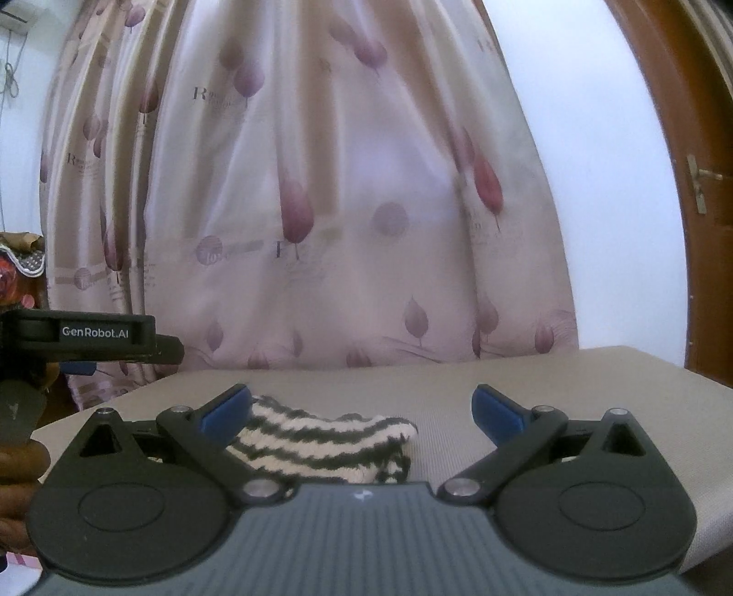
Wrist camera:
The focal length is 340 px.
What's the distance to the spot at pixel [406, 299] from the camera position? 76.1cm.
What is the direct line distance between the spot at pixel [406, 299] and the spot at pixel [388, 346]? 11.4cm.
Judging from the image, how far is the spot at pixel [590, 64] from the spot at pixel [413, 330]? 88.8cm.
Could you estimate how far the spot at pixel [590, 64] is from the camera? 60.7cm.
